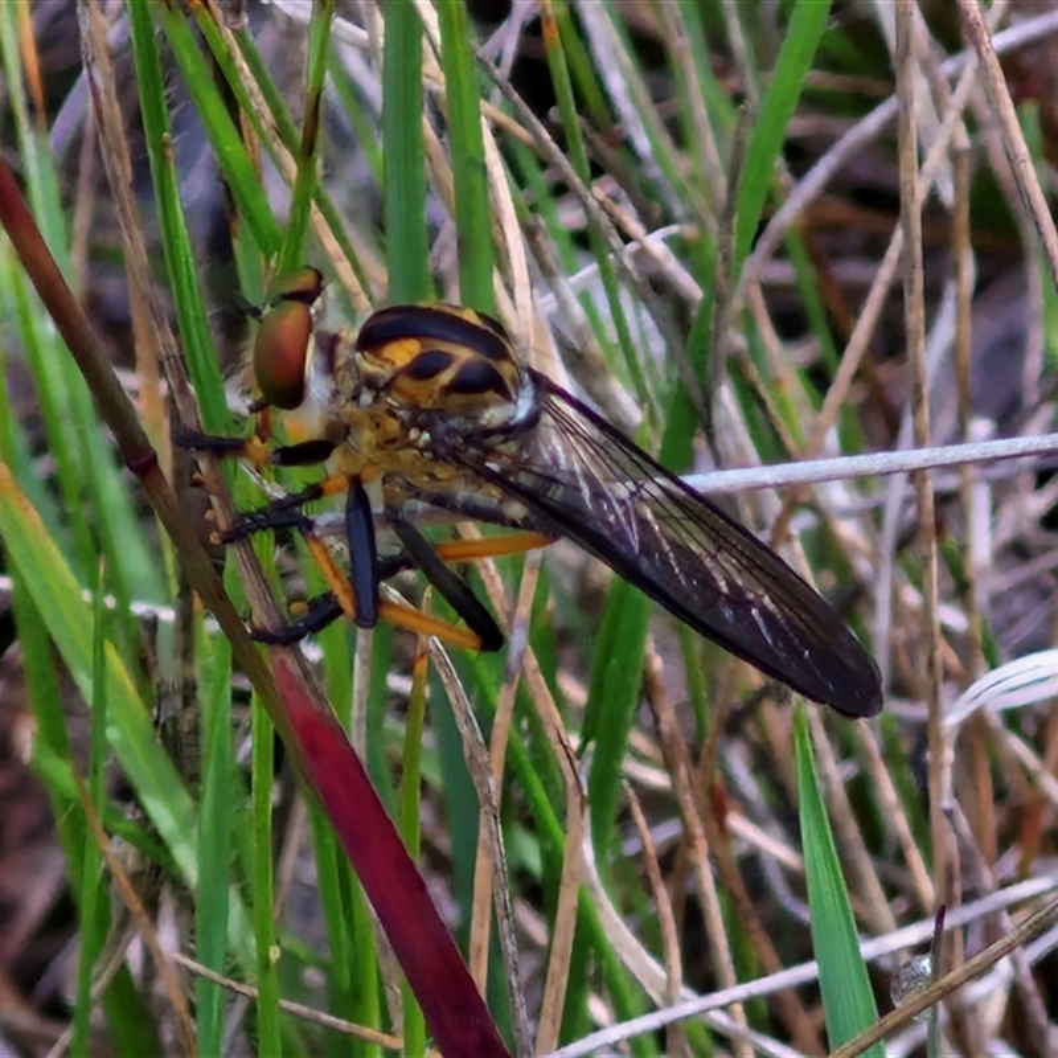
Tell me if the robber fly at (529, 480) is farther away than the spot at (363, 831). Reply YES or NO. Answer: YES
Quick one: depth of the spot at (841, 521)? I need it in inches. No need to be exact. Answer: 3 in
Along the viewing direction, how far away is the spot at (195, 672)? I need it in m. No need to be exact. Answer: 0.07 m
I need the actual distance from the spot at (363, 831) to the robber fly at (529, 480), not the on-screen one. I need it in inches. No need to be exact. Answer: 1 in
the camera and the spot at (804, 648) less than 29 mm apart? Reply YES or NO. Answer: NO
